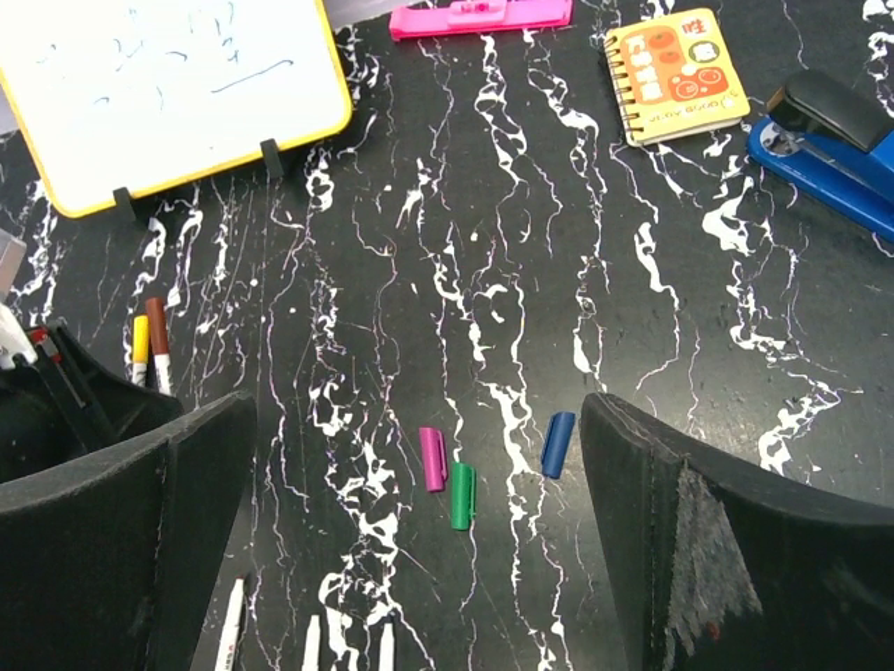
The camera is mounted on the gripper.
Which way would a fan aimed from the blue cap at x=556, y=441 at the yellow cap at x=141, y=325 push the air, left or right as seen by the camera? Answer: left
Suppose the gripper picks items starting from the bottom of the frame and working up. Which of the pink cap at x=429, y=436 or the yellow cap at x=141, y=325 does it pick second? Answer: the yellow cap
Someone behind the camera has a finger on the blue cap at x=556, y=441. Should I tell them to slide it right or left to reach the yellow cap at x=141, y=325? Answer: left
